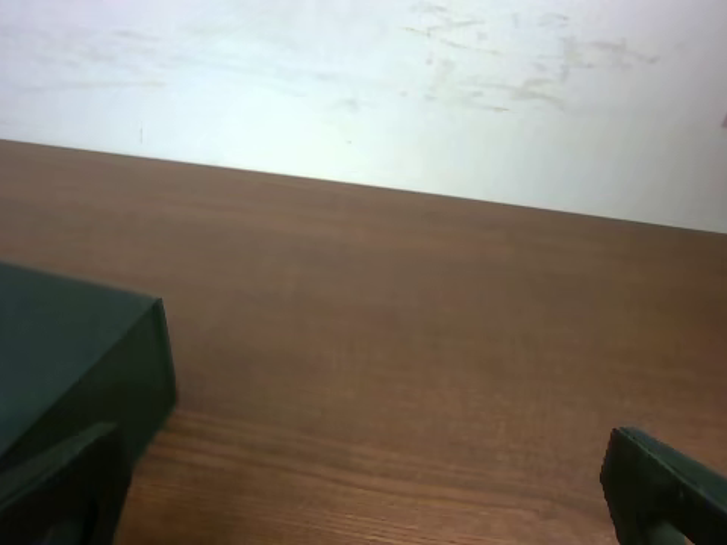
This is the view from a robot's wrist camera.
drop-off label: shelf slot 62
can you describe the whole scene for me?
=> a brown wood-grain surface fills most of the view, with a scuffed whitish wall or panel behind it. a dark green, box-like object is partly in view on the left. dark gripper fingers poke in at the bottom left and bottom right corners.
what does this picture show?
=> it's a close view of a mostly bare brown wooden surface with a dark green boxy object at the left edge and a pale, marked backdrop.
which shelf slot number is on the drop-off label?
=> the label says shelf slot 62.
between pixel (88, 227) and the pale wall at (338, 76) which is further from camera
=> The pale wall at (338, 76)
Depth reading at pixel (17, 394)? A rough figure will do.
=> 8 inches
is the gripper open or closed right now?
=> it looks open, with its two dark fingers far apart at the bottom corners.
